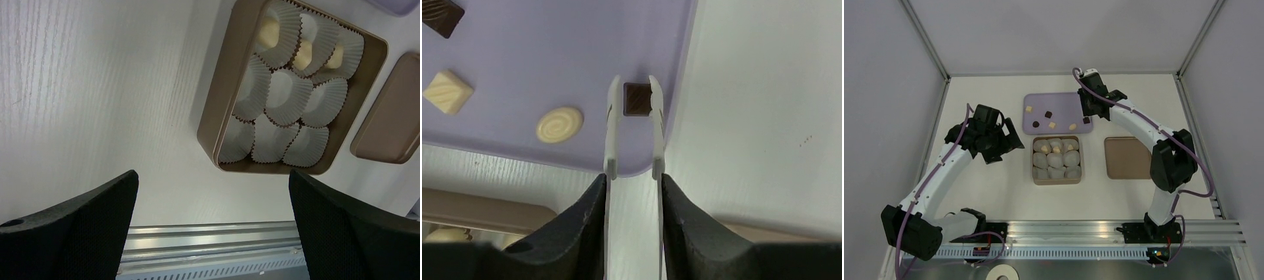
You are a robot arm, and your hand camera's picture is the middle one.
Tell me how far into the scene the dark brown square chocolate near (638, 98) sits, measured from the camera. approx. 26.9cm
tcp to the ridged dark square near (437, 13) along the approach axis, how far approx. 15.2cm
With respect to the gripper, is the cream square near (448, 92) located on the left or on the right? left
